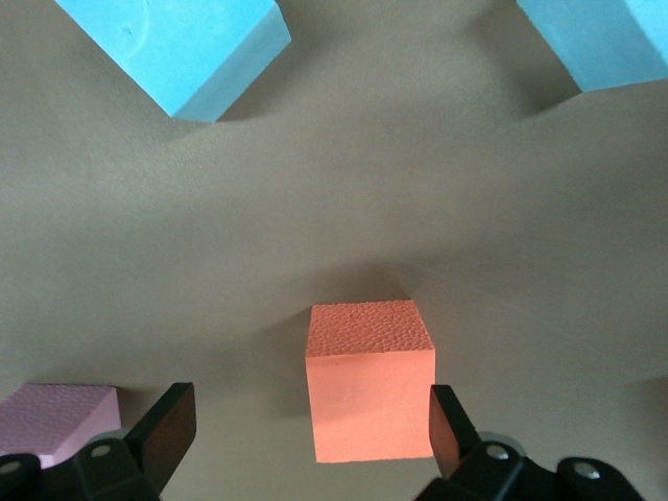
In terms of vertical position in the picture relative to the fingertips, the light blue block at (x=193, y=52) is further up.
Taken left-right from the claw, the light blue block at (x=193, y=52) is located 43 millimeters left.
